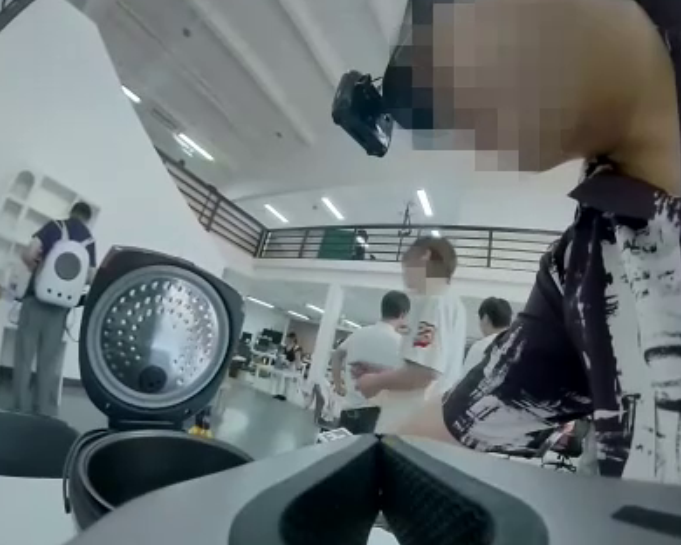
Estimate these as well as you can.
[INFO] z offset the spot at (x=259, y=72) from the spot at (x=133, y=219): 2.2 metres
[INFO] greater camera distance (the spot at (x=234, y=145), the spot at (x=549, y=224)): The spot at (x=234, y=145)
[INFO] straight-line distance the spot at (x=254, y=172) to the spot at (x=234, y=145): 1.0 metres
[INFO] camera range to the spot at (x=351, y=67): 4.6 metres
